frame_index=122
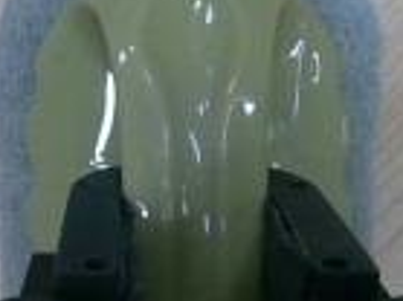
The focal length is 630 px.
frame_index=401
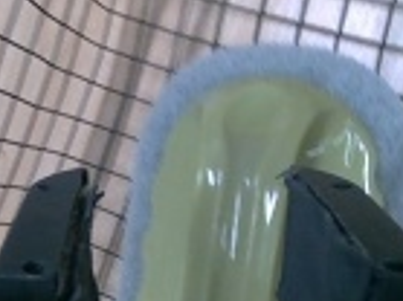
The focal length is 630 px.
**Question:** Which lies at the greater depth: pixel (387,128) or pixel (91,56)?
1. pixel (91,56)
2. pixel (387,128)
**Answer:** 1

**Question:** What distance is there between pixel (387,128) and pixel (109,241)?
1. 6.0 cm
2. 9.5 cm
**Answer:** 2

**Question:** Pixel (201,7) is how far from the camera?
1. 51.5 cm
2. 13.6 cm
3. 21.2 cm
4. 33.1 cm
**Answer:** 3

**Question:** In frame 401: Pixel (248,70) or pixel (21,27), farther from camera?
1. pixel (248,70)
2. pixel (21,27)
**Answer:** 2

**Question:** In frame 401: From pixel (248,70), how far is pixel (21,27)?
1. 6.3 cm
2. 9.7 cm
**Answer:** 2

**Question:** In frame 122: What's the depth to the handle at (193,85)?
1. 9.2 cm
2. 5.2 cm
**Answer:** 1

